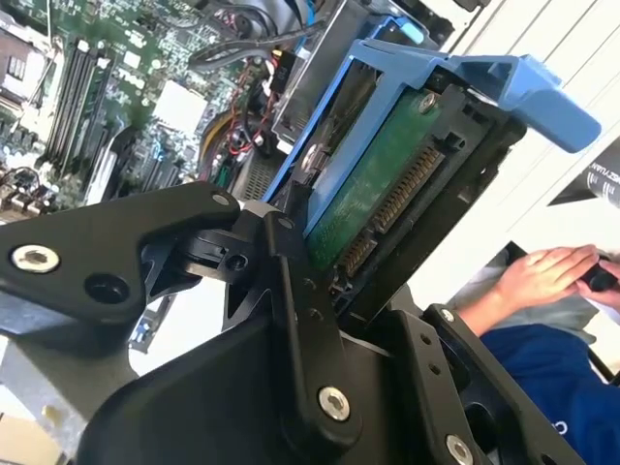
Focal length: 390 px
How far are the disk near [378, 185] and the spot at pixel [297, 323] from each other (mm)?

About 46 mm.

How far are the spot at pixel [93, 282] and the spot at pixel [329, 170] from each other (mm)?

About 89 mm.

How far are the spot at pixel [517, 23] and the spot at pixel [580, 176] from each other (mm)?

About 243 mm.

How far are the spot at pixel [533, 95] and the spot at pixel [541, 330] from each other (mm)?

About 964 mm.

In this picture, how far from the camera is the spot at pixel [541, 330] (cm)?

About 86.8 cm.

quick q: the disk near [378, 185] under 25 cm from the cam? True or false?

True.

